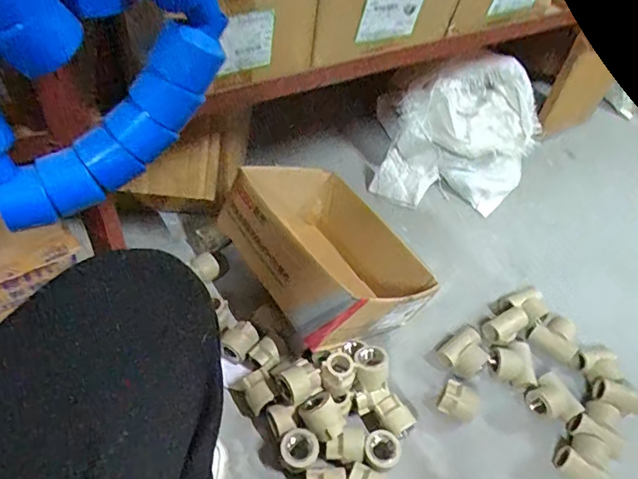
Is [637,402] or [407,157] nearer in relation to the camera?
[637,402]

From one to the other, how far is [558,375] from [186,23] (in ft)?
2.184

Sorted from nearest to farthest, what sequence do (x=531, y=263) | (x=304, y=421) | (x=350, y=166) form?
(x=304, y=421)
(x=531, y=263)
(x=350, y=166)

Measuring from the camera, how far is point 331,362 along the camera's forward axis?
0.633 metres

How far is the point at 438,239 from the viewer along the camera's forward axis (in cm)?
87.6

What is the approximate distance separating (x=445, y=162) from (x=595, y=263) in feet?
1.057

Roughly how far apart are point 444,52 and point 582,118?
51.4cm

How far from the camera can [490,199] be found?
0.947 metres

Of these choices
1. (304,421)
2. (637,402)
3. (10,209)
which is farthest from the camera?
(637,402)

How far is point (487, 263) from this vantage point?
0.850m

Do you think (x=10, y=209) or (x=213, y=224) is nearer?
(x=10, y=209)

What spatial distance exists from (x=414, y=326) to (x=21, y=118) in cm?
57.1

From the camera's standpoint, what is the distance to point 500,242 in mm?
895

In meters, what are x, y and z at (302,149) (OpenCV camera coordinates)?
(-0.031, -0.162, 0.890)

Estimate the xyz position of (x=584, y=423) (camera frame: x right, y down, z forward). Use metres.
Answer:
(0.352, 0.244, 0.655)

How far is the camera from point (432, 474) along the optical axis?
631mm

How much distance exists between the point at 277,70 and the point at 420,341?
1.439ft

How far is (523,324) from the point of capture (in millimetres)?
732

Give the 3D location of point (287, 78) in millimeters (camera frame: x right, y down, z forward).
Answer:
(-38, -198, 610)

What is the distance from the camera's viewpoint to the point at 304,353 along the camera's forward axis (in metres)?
0.678

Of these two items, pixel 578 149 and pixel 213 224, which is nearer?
pixel 213 224

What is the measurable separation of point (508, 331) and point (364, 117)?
0.441 m

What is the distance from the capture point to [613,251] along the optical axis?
0.904 meters
